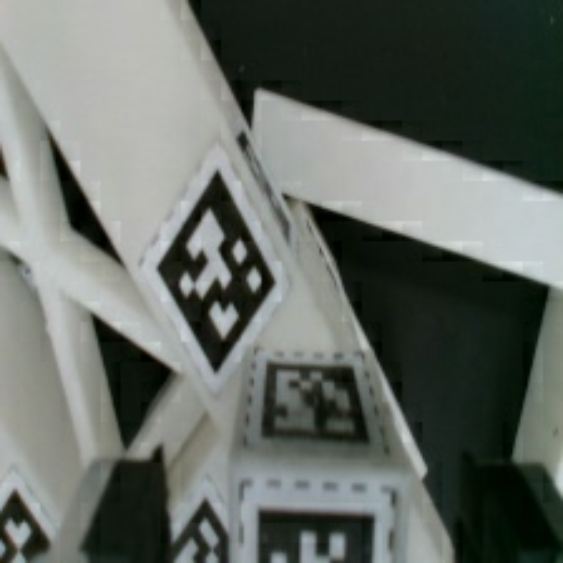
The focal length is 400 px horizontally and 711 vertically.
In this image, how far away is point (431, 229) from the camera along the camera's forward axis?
16.0 centimetres

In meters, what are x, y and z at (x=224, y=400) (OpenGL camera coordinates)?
(-0.015, -0.018, -0.100)

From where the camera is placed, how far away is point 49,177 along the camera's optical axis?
107mm

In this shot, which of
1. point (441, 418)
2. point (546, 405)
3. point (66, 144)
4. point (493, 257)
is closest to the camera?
point (66, 144)

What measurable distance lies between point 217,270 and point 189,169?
0.015 meters

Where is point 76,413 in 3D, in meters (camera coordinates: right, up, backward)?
(-0.057, -0.021, -0.109)

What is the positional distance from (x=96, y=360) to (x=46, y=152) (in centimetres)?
3.5

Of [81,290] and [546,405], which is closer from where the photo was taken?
[81,290]

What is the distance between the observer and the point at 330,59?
0.589 feet

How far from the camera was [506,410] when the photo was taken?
0.670ft

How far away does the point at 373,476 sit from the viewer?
6.8 cm

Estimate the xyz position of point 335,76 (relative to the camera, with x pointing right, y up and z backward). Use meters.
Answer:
(0.023, 0.051, -0.180)

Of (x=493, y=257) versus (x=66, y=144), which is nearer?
(x=66, y=144)

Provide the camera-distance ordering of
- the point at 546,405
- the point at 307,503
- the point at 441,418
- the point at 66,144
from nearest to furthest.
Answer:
the point at 307,503 → the point at 66,144 → the point at 546,405 → the point at 441,418

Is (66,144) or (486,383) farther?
(486,383)

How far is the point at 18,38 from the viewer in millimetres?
86

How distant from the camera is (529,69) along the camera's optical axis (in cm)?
18.1

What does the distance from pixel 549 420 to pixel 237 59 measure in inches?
6.66

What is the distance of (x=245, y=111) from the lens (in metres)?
0.183

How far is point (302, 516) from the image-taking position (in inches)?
2.73

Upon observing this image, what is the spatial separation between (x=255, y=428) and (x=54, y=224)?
68 mm

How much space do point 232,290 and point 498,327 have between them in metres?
0.157
